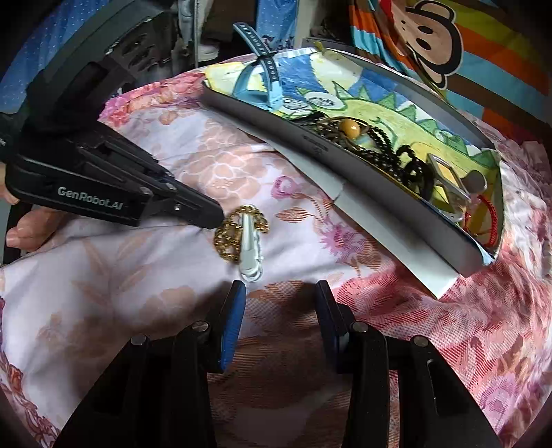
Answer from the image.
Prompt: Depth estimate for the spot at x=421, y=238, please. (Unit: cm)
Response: I'd say 13.3 centimeters.

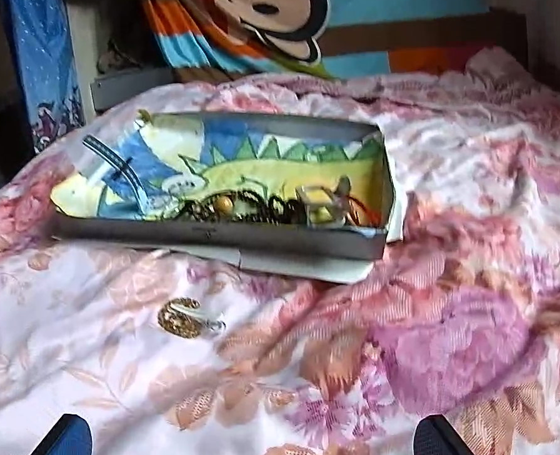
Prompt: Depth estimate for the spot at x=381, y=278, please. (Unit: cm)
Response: I'd say 28.2 centimeters.

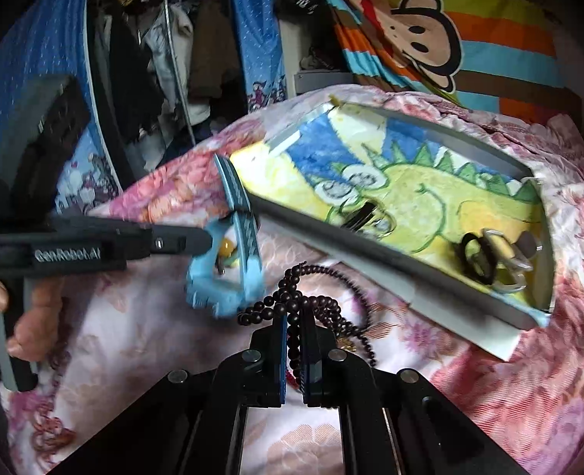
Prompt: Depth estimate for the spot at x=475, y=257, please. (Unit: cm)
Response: I'd say 16.8 centimeters.

